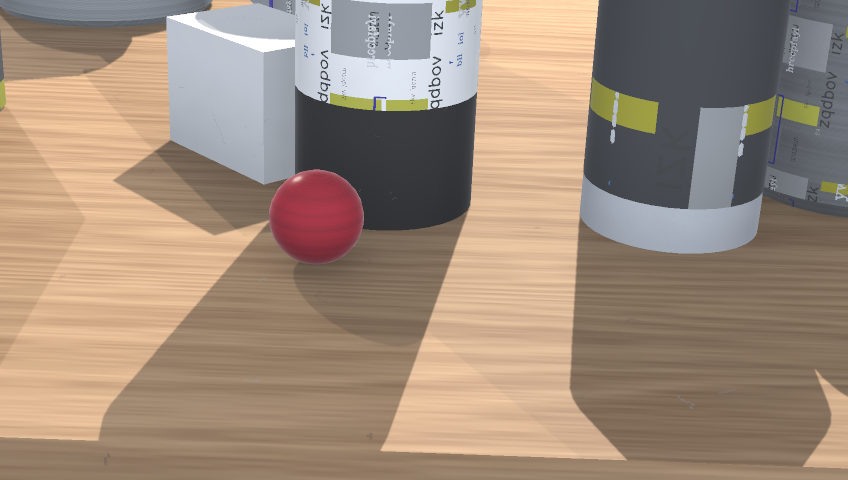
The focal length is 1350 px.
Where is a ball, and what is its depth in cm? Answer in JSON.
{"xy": [316, 217], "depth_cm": 39.0}
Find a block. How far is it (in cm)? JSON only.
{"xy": [235, 88], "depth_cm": 46.7}
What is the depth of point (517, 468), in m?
0.311
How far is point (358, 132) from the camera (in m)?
0.422
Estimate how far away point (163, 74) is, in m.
0.588
